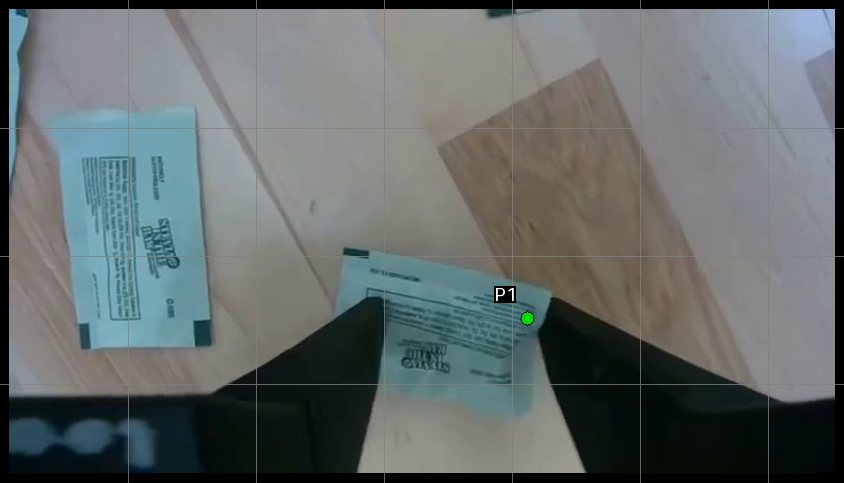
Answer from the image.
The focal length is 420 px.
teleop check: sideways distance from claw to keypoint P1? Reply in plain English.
Probably 0.6 inches to the right.
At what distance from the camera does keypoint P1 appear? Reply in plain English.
I'd estimate 4.1 inches.
